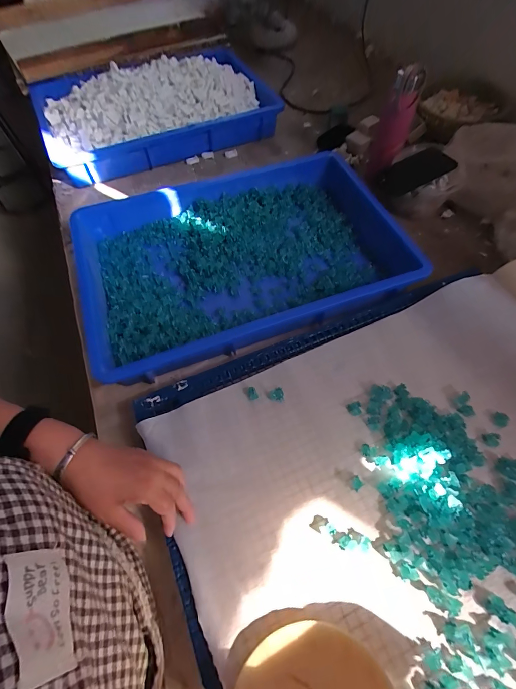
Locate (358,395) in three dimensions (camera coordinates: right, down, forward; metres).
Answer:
(0.144, 0.073, 0.461)

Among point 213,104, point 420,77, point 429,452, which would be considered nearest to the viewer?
point 429,452

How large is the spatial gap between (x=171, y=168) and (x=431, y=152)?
2.013 ft

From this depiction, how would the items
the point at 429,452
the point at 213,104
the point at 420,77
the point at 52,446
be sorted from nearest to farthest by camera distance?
the point at 52,446 < the point at 429,452 < the point at 420,77 < the point at 213,104

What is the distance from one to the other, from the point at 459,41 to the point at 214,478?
3.964 feet

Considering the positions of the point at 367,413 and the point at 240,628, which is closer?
the point at 240,628

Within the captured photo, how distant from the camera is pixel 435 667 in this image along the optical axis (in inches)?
12.98

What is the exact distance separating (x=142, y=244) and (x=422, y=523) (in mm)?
680

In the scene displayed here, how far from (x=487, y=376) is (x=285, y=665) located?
425mm

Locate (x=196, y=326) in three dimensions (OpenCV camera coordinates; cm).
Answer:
(-10.5, -3.0, 55.1)

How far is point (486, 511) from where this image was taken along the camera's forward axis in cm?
39.0

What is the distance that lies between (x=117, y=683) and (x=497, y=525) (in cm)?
41.3

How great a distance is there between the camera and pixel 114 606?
262 mm

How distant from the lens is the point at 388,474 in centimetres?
41.0

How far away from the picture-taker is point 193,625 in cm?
34.1

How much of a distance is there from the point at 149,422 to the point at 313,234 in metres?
0.49

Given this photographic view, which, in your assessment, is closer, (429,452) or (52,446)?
(52,446)

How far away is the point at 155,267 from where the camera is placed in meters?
0.66

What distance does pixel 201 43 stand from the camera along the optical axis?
106.8cm

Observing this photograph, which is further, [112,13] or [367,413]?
[112,13]

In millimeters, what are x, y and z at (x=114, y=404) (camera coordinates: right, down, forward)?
(-229, 97, 518)

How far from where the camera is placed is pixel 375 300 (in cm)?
55.1

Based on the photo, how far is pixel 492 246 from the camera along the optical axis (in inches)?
26.32
